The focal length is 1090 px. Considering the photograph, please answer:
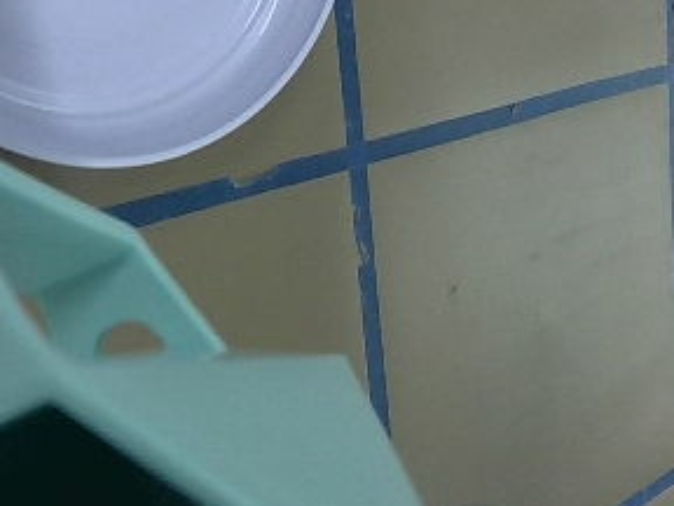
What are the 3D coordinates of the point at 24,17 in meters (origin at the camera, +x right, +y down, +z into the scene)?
(-0.099, -0.075, 0.340)

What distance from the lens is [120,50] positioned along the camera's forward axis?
364 millimetres

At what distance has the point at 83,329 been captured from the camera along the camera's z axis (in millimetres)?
181

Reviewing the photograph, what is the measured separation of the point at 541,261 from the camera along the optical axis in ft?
1.796

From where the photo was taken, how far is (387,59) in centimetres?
45.7

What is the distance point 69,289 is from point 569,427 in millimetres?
445

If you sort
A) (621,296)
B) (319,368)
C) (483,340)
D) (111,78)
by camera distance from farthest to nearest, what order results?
(621,296), (483,340), (111,78), (319,368)

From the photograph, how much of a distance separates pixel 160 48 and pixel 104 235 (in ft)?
0.718

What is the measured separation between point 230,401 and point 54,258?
0.051 m

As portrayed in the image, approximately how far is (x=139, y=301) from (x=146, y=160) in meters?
0.181

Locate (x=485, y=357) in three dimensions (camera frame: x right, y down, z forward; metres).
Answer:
(0.072, 0.050, 0.527)

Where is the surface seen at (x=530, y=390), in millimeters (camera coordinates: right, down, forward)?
(98, 69, 555)

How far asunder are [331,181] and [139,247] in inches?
10.74

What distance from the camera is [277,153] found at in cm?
42.5

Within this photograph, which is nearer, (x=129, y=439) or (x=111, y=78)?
(x=129, y=439)

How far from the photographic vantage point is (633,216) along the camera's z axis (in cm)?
59.8

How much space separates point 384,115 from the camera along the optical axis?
46.1cm

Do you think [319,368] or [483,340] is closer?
[319,368]

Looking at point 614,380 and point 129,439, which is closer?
point 129,439

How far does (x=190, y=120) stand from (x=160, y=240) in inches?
1.92

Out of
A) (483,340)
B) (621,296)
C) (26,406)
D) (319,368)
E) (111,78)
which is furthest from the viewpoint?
(621,296)

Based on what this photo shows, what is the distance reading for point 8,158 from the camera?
0.351 meters

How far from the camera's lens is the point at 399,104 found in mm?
466
